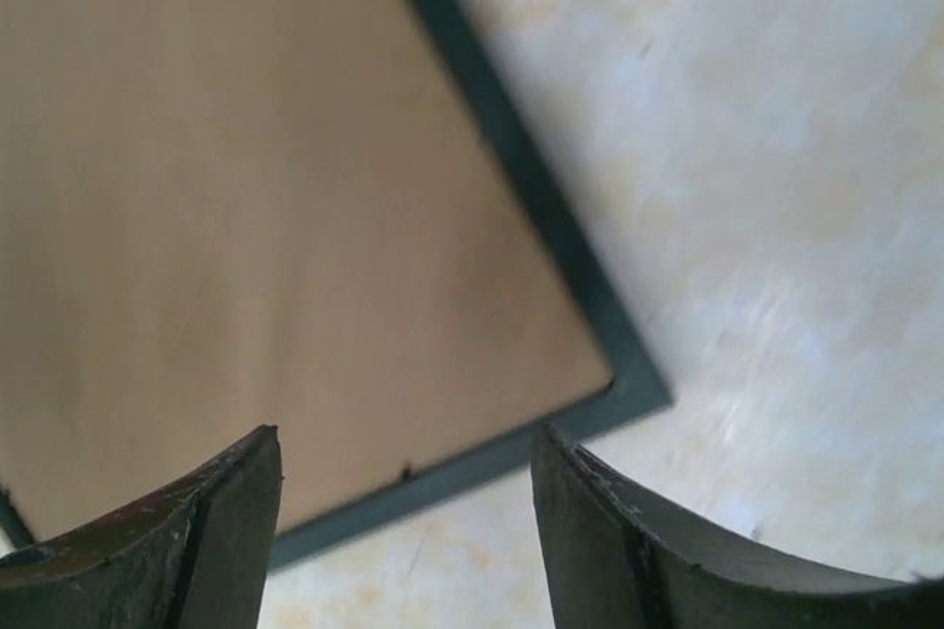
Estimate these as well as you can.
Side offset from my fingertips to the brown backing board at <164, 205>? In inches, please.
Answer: 4.2 left
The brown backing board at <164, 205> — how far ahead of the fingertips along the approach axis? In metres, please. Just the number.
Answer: 0.138
